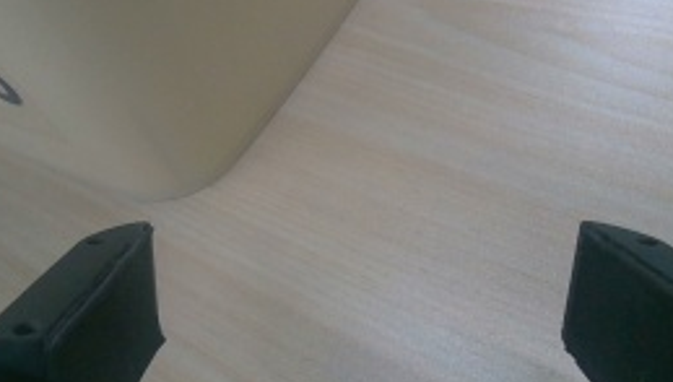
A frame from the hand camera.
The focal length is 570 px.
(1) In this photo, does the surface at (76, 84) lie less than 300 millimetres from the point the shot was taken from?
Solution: yes
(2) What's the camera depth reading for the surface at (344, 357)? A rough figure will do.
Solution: 131 millimetres
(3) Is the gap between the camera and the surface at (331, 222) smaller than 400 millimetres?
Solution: yes
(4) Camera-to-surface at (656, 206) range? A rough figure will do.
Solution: 141 millimetres
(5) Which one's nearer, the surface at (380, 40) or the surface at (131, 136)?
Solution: the surface at (131, 136)
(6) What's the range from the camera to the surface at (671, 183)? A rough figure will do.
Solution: 144 millimetres
